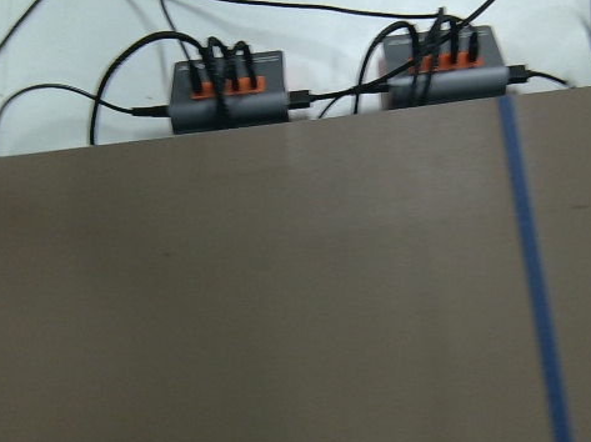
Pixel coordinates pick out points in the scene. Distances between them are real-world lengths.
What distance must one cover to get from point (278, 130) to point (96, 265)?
5.49 inches

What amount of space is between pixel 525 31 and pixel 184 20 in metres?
0.28

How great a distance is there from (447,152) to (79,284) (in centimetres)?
24.0

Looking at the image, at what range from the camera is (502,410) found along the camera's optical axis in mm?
317

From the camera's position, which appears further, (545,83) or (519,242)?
(545,83)

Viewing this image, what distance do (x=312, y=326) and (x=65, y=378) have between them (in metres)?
0.14

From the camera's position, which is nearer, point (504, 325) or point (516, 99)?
point (504, 325)

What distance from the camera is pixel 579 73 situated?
1.426ft

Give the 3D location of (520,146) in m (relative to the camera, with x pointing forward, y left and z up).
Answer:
(0.361, -0.143, 0.047)

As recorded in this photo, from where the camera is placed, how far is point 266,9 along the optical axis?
1.602 ft

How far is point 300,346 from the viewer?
335mm

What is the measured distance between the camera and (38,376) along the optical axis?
1.118 feet

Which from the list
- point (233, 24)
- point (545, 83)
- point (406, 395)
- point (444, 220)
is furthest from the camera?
point (233, 24)

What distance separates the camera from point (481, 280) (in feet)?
1.11

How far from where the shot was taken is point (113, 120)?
48.0cm

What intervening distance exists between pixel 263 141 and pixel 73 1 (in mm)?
266

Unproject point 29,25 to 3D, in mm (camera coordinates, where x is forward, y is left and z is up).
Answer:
(516, 230, 170)

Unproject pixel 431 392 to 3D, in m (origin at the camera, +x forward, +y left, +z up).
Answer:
(0.323, -0.077, -0.097)

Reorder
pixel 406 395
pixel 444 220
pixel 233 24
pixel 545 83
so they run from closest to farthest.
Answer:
pixel 406 395 < pixel 444 220 < pixel 545 83 < pixel 233 24

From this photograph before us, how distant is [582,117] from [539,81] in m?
0.08

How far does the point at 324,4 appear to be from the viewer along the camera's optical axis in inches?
19.07

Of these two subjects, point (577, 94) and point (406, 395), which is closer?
point (406, 395)

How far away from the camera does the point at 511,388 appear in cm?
32.0
